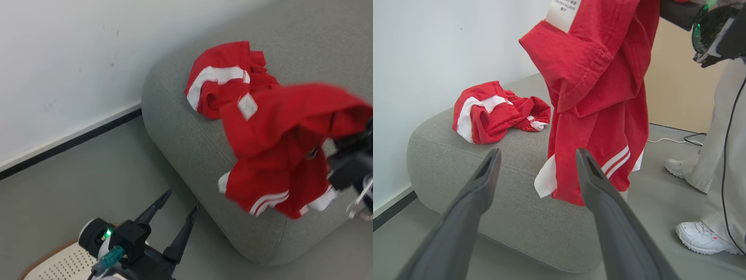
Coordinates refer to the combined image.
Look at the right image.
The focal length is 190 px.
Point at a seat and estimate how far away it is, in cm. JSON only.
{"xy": [462, 171], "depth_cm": 41.5}
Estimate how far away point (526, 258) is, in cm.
53.6
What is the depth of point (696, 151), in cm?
114.4
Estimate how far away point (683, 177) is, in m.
0.902
